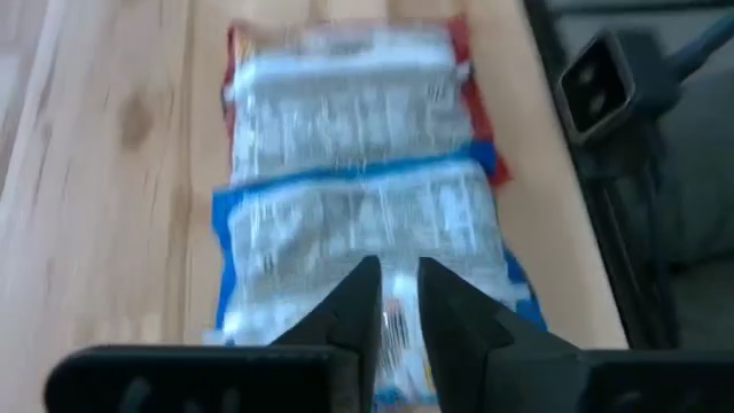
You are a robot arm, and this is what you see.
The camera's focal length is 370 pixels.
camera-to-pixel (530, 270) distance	8 inches
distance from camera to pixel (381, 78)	7 inches
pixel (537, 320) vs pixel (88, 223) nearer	Pixel (537, 320)
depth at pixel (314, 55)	8 inches
